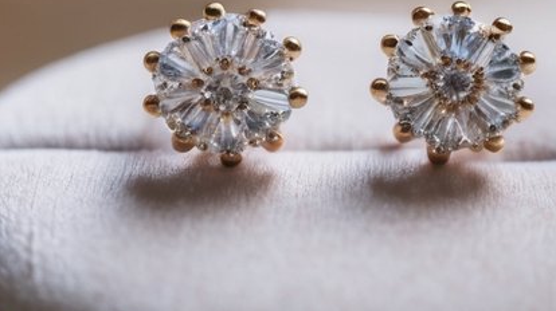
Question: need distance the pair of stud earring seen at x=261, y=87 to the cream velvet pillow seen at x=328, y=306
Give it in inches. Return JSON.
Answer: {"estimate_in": 0.7}

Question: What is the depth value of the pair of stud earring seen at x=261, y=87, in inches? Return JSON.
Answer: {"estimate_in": 5.6}

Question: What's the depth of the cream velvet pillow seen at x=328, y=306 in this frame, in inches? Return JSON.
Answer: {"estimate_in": 5.1}

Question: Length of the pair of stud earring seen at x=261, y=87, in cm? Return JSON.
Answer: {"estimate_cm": 2.4}

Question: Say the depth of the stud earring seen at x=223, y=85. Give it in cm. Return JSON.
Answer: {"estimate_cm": 14.0}

